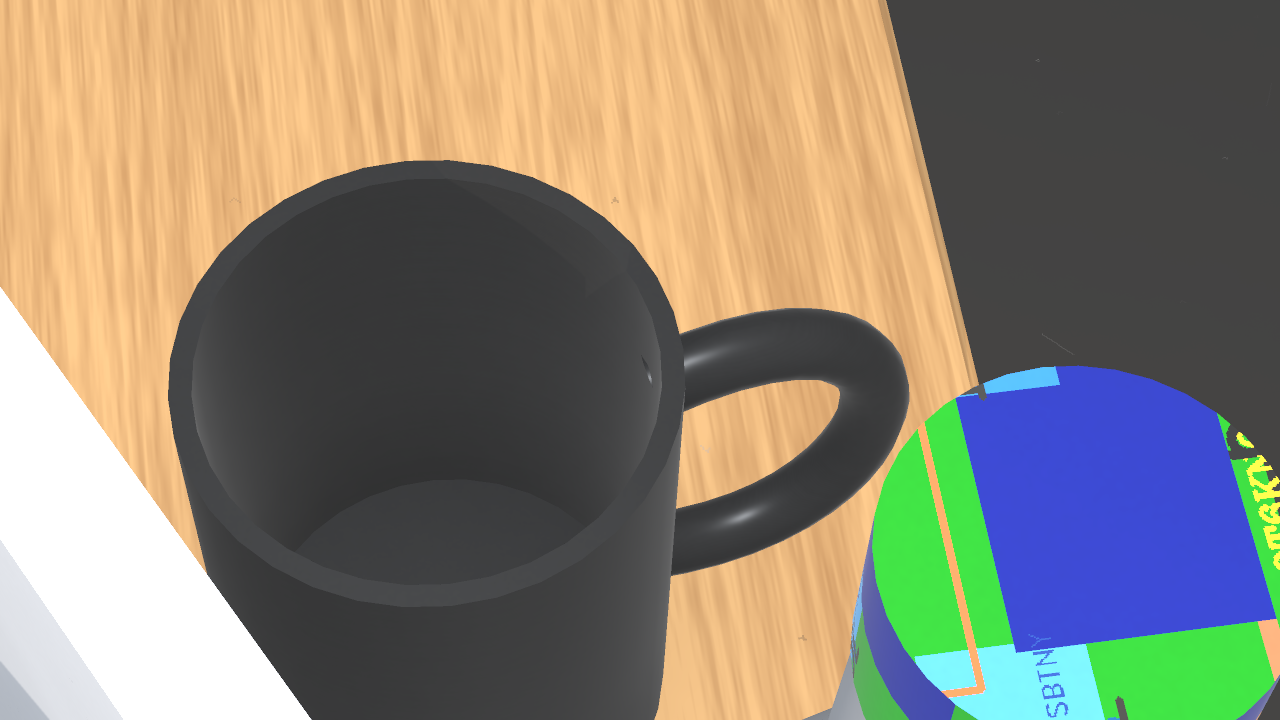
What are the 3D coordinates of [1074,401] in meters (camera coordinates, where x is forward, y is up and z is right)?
(0.201, -0.003, 0.031)

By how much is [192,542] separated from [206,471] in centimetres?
9.7

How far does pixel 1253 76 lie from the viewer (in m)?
1.35

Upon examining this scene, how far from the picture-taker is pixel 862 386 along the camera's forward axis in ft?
1.29

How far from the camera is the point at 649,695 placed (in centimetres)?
42.0

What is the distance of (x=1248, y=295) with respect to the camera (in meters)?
1.28

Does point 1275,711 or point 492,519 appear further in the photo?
point 1275,711

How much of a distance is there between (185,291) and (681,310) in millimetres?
83

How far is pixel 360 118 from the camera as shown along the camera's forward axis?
1.616 feet

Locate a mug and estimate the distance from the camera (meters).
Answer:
[480, 444], 0.442 meters

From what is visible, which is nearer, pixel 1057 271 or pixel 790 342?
pixel 790 342

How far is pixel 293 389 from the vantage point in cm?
40.9

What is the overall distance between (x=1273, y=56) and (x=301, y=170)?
0.94 m

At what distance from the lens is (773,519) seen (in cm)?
42.4

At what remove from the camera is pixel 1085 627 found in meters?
0.19

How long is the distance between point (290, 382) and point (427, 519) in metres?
0.05

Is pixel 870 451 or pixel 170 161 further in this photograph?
pixel 170 161

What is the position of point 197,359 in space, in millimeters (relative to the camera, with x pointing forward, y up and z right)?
(366, 0, -57)
